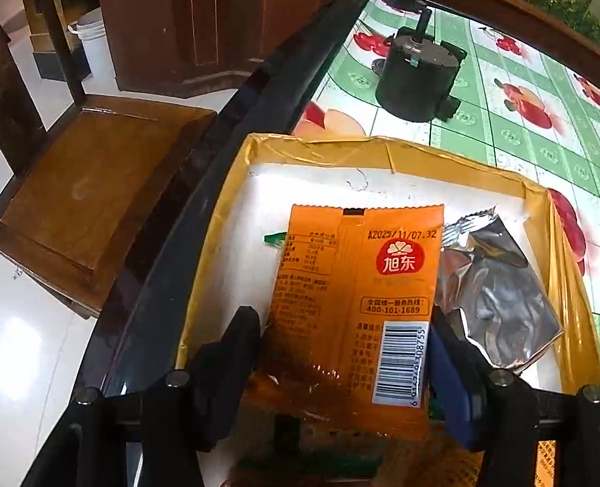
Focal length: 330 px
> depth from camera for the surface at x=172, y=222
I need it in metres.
0.181 metres
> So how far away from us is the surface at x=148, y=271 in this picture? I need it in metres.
0.165 metres
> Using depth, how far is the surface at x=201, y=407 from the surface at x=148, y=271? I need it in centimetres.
11.3 centimetres
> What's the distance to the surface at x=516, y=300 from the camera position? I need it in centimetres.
13.2 centimetres
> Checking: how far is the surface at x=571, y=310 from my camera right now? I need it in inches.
5.2 inches
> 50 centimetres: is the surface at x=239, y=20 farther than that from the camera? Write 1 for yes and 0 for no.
1
